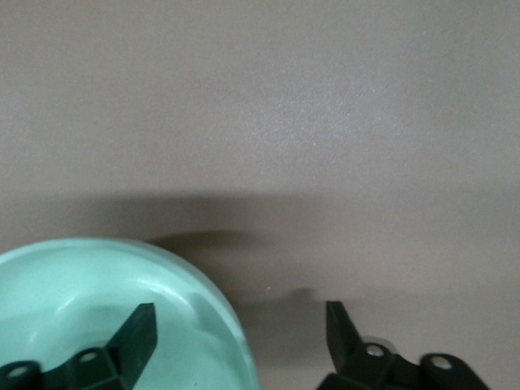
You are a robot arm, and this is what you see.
Which gripper-frame move puts the fingers right at the bowl near x=81, y=301? Use mm. Number only. Count right and down and forward as positive.
Answer: -82, -6, -3
